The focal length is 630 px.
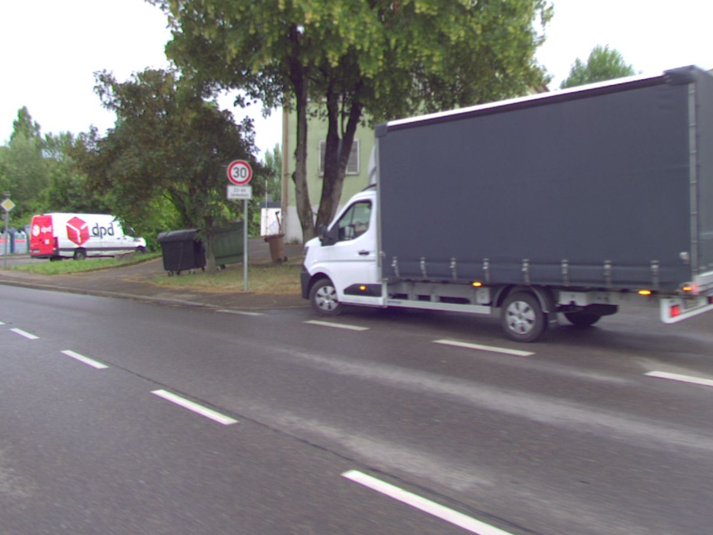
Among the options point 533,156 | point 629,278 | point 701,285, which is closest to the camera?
point 701,285

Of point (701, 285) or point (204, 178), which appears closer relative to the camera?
point (701, 285)

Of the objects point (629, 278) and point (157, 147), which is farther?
point (157, 147)

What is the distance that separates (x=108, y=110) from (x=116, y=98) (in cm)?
38

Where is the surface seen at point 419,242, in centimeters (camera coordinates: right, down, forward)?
(98, -37, 974)

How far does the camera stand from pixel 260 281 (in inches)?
686

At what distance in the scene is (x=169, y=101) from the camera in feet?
63.4

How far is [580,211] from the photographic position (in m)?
7.68

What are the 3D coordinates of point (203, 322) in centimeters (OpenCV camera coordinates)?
(-267, 92, 1126)

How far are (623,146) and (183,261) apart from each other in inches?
613

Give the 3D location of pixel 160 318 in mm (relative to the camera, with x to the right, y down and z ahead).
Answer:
(-3704, 928, 12284)

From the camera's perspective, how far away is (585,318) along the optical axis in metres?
9.76

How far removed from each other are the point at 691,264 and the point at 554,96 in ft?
8.52

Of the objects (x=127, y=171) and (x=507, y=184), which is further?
(x=127, y=171)

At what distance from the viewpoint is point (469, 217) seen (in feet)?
29.5

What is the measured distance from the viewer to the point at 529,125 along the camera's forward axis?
8157 millimetres

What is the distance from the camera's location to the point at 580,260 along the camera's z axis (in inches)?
306

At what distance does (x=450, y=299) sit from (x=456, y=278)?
3.64 ft

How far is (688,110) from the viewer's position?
668 cm

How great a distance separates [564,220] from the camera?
7.86 meters

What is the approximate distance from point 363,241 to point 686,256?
5268mm

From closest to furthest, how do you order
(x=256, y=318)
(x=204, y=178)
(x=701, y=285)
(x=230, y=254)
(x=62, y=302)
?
(x=701, y=285), (x=256, y=318), (x=62, y=302), (x=204, y=178), (x=230, y=254)

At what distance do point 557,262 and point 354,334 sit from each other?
10.3 feet
